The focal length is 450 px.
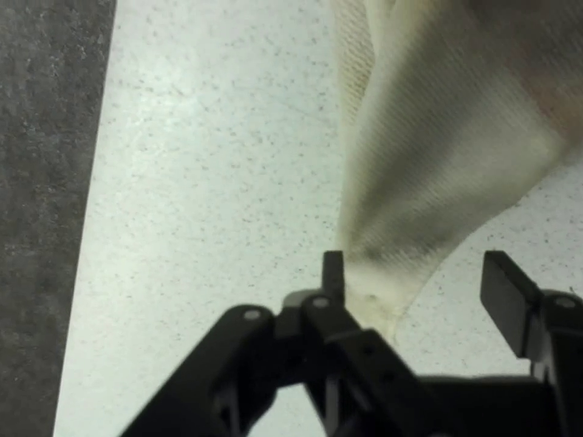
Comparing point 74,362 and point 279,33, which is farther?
point 74,362

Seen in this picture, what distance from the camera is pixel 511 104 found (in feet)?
0.504

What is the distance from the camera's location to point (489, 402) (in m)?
0.086

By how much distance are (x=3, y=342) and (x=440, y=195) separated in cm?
230.6

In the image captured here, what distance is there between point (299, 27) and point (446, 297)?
0.533 ft

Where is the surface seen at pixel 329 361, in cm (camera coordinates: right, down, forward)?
(0.9, 3.2, 9.9)

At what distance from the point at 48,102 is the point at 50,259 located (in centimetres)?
62.0

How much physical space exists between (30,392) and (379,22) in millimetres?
2622

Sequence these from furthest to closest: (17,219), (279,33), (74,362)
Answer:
1. (17,219)
2. (74,362)
3. (279,33)

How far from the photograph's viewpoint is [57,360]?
202.6cm

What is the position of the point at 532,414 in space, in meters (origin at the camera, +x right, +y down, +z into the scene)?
(0.047, 0.038, 0.083)

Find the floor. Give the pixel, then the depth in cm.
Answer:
(11, 274), 170.9 cm

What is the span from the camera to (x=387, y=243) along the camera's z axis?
0.179m

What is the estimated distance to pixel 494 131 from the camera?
159mm

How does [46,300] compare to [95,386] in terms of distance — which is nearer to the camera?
[95,386]

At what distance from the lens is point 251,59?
17.9 centimetres

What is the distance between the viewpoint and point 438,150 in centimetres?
16.1

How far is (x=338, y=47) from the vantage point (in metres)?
0.168
